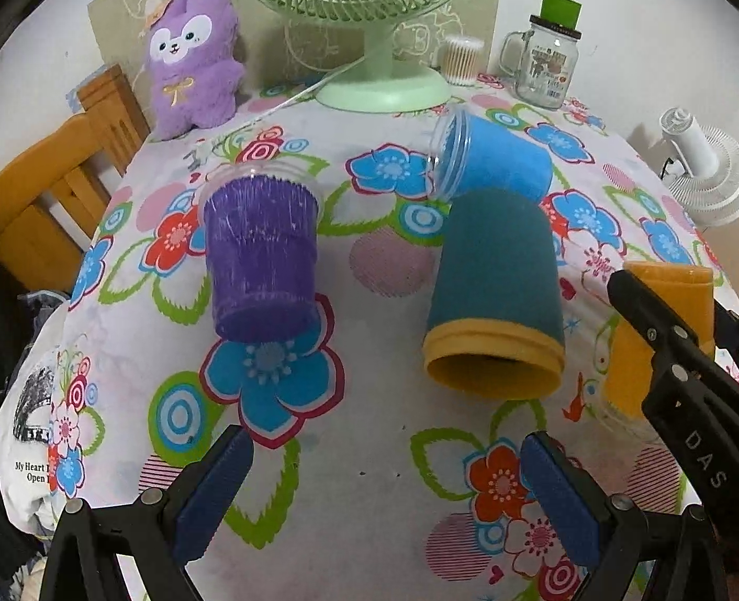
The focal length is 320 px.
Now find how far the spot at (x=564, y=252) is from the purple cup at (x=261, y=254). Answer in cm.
20.6 centimetres
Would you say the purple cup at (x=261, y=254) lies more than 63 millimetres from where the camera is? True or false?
true
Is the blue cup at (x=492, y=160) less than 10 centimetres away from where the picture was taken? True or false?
false
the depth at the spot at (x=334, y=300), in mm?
192 millimetres
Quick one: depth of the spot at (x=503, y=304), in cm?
12.1 centimetres
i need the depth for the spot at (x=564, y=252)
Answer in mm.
208 millimetres
